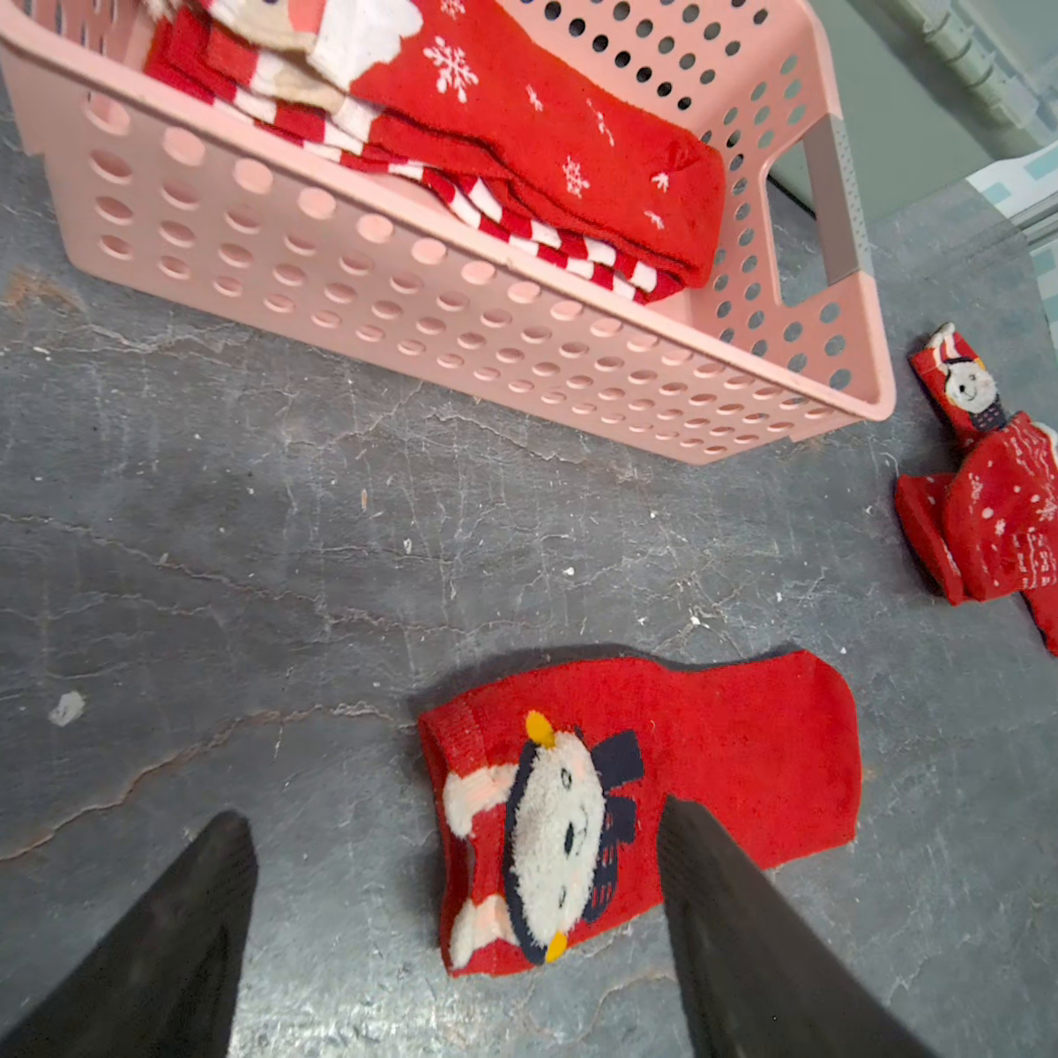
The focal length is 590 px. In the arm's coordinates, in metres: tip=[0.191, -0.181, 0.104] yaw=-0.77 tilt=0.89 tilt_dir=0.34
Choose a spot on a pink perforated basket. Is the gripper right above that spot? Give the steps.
Pink perforated basket: at (206, 214)
Going straight down, the gripper lands at: (300, 788)
Error right in the image ≈ -0.047 m
Error up in the image ≈ 0.132 m
Image right, in the arm's axes = (cos(yaw), sin(yaw)) = (cos(-0.77), sin(-0.77)) = (0.718, -0.696)
Image up, in the arm's axes = (-sin(yaw), cos(yaw)) = (0.696, 0.718)
Move = error right · image right + error up · image up = -0.047 · (0.718, -0.696) + 0.132 · (0.696, 0.718) = (0.058, 0.127) m
Target = tip + move = (0.191, -0.181) + (0.058, 0.127) = (0.249, -0.054) m
Length of the move = √(0.058² + 0.127²) = 0.140 m
Lined up (within 0.02 m)? 0.140 ≥ 0.02, so no
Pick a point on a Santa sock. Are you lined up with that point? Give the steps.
Santa sock: at (564, 751)
Going straight down, the gripper lands at: (300, 788)
Error right in the image ≈ 0.081 m
Error up in the image ≈ 0.009 m
Image right, in the arm's axes = (cos(yaw), sin(yaw)) = (cos(-0.77), sin(-0.77)) = (0.718, -0.696)
Image up, in the arm's axes = (-sin(yaw), cos(yaw)) = (0.696, 0.718)
Move = error right · image right + error up · image up = 0.081 · (0.718, -0.696) + 0.009 · (0.696, 0.718) = (0.064, -0.050) m
Target = tip + move = (0.191, -0.181) + (0.064, -0.050) = (0.255, -0.231) m
Length of the move = √(0.064² + (-0.050)²) = 0.081 m
Lined up (within 0.02 m)? 0.081 ≥ 0.02, so no
